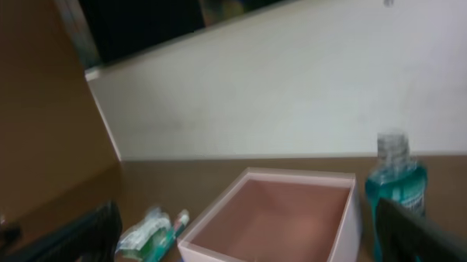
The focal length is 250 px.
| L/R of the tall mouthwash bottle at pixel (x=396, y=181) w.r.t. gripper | right |
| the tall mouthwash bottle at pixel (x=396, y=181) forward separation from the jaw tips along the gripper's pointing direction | 160 millimetres |
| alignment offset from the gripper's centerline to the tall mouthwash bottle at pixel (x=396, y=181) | right 175 millimetres, down 109 millimetres |
